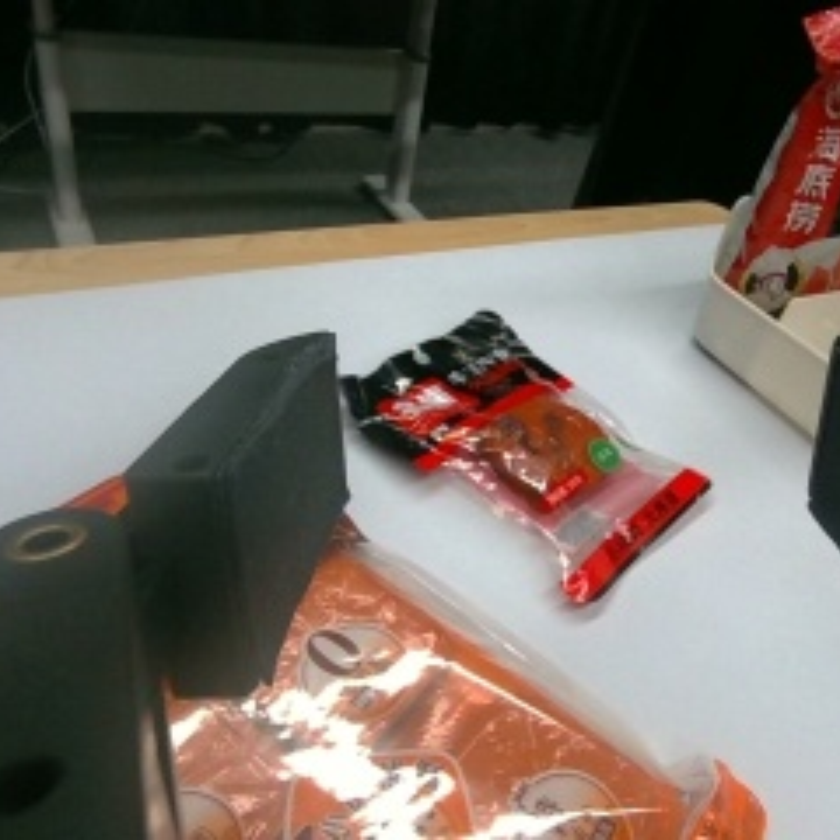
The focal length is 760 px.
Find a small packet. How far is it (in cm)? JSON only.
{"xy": [460, 404], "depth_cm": 36.3}
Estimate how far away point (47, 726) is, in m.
0.050
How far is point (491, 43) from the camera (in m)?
2.362
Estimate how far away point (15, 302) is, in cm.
36.1
